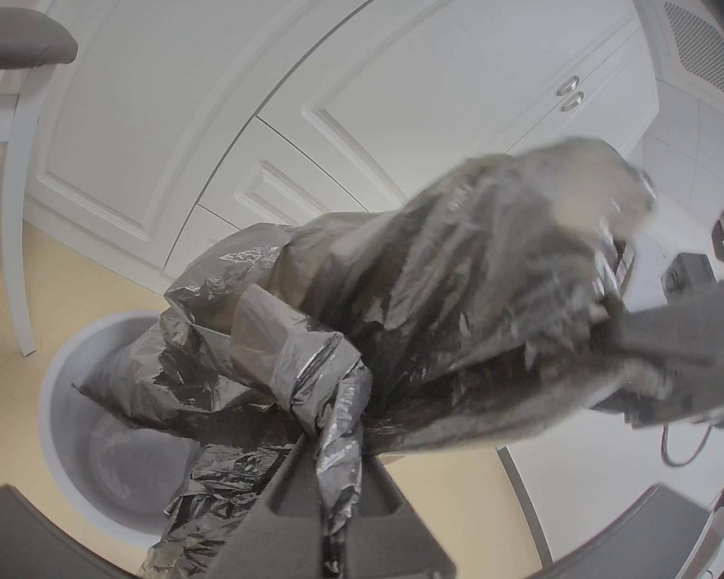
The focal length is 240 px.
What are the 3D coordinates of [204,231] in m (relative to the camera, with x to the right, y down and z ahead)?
(-0.299, -0.117, 0.392)

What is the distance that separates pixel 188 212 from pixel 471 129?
1.876 ft

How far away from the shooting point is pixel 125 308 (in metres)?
0.35

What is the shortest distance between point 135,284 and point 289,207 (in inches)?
16.07

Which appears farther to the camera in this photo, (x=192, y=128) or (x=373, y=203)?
(x=373, y=203)

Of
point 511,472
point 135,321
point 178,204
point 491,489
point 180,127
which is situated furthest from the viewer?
point 511,472

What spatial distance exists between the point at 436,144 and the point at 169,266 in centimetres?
59.9

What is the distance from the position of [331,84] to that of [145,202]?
15.21 inches

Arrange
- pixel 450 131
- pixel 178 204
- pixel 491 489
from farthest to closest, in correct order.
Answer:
1. pixel 491 489
2. pixel 450 131
3. pixel 178 204

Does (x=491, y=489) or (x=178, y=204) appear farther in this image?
(x=491, y=489)

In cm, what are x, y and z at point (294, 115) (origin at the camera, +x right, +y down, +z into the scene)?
(-10.0, -28.1, 32.3)

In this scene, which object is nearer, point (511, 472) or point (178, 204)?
point (178, 204)

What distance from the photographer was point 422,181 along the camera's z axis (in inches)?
18.21

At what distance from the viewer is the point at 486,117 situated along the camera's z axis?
40.1 cm

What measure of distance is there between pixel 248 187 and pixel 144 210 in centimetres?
21.0

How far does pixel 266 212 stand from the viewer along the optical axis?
1.349 feet

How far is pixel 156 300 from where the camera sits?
428mm

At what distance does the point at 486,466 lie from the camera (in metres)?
1.27

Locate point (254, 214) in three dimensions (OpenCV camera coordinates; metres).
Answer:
(-0.197, -0.143, 0.405)

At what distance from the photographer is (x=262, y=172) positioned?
363mm

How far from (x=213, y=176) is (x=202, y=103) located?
0.12 metres

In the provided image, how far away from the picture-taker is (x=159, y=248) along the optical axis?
378 millimetres

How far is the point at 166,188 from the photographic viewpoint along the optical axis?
31.7 cm
